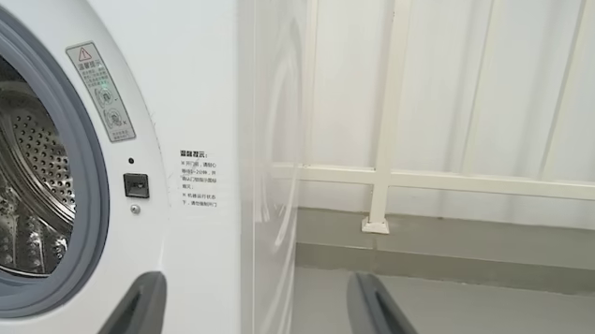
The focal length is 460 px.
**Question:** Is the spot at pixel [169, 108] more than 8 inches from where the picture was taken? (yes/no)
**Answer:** Yes.

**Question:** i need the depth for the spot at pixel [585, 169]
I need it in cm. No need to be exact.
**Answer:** Depth: 128 centimeters.

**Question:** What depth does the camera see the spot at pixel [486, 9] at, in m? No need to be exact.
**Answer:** Somewhere near 1.20 meters.

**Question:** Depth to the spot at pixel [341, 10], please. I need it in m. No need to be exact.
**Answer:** The depth is 1.20 meters.

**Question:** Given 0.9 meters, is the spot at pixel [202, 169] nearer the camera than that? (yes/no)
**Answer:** Yes.

